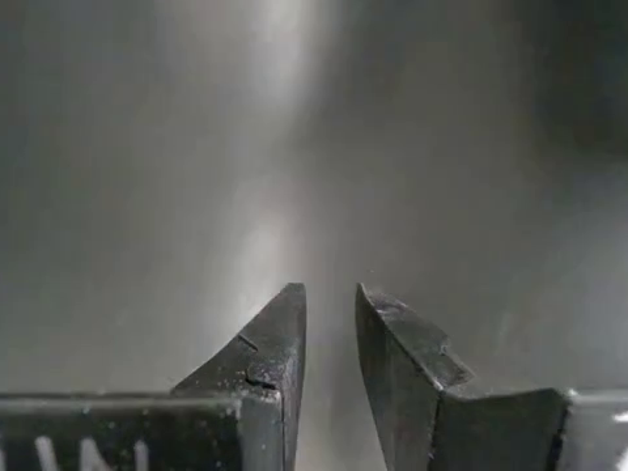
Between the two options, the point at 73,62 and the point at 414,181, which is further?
the point at 73,62

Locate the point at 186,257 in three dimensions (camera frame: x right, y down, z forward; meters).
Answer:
(-0.075, 0.013, 0.249)

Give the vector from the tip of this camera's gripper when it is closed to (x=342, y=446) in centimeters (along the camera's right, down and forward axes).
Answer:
(0.8, 9.1, 11.2)

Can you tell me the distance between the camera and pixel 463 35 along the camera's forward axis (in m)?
0.28

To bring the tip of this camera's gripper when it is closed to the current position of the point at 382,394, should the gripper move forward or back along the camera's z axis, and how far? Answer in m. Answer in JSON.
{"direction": "back", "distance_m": 0.025}

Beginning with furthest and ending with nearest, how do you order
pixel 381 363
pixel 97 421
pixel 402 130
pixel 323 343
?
pixel 402 130, pixel 323 343, pixel 381 363, pixel 97 421

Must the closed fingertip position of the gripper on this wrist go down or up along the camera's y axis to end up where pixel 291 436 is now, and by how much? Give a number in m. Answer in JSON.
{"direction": "down", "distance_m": 0.018}

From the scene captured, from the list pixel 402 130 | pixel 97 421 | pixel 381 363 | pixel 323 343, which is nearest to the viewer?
pixel 97 421

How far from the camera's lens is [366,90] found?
10.63 inches

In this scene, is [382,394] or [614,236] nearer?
[382,394]

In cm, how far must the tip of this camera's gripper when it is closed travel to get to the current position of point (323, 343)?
13.1

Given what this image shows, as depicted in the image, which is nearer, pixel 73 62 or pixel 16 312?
pixel 16 312

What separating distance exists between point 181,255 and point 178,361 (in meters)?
0.06

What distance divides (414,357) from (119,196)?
0.24m

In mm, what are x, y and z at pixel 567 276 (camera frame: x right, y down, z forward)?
(139, 23, 238)

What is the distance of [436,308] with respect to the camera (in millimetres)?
236

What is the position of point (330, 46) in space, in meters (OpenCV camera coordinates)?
(0.011, -0.124, 0.279)

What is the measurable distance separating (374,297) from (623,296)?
207mm

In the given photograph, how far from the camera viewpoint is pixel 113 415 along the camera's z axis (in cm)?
3.4

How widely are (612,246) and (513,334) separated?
0.08 metres

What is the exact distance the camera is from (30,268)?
0.25 metres

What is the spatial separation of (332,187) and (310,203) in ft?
0.05

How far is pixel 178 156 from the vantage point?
0.26 metres

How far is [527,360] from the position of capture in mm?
228

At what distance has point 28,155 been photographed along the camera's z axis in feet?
0.89

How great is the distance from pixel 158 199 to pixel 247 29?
13.0 centimetres

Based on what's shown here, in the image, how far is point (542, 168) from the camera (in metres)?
0.25
